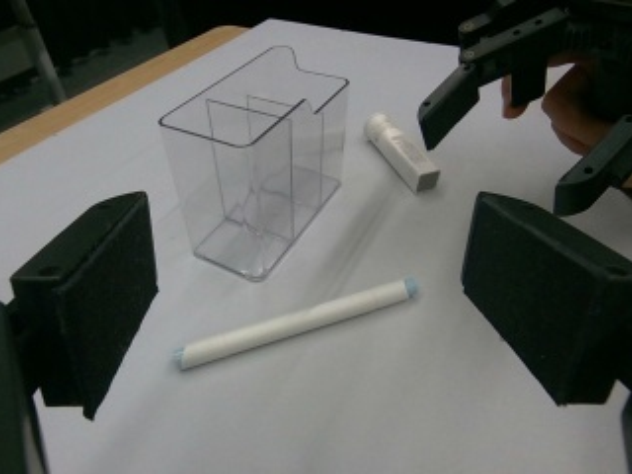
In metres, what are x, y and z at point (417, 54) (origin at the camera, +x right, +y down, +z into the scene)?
(0.127, -0.232, 0.554)

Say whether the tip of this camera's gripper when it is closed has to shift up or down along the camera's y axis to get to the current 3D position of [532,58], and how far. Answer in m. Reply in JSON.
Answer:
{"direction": "up", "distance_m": 0.084}

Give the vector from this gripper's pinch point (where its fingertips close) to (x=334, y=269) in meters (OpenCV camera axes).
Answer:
(0.016, 0.026, 0.182)

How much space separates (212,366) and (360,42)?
1.649 feet

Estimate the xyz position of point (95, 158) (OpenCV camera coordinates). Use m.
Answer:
(-0.205, -0.073, 0.383)

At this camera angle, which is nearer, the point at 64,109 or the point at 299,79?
the point at 299,79

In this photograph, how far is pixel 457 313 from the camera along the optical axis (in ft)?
0.873

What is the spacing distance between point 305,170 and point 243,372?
130 mm

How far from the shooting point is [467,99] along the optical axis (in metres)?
0.225

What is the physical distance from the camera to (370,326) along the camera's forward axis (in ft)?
0.844

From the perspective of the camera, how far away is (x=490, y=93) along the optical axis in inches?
18.64

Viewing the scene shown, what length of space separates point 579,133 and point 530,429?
165 millimetres

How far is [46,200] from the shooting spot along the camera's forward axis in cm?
33.8

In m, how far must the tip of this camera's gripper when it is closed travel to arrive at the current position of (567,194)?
0.121

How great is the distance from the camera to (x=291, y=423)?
21.4 cm

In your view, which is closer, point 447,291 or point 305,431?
point 305,431

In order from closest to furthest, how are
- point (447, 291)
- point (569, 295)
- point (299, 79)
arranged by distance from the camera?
point (569, 295), point (447, 291), point (299, 79)

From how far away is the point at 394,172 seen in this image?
370mm

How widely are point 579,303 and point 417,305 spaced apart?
0.648ft

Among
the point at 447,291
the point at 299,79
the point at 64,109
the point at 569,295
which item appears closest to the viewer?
the point at 569,295

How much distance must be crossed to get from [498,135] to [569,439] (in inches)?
11.04

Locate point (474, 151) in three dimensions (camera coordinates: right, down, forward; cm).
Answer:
(14.0, -7.6, 39.3)

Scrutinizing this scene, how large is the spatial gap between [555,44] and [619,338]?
0.193 meters

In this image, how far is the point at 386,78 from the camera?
1.656 ft

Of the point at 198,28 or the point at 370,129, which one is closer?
the point at 370,129

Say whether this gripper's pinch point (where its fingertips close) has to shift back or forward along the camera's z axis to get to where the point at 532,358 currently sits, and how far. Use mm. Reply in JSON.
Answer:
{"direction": "back", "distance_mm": 21}

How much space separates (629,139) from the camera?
17.2 centimetres
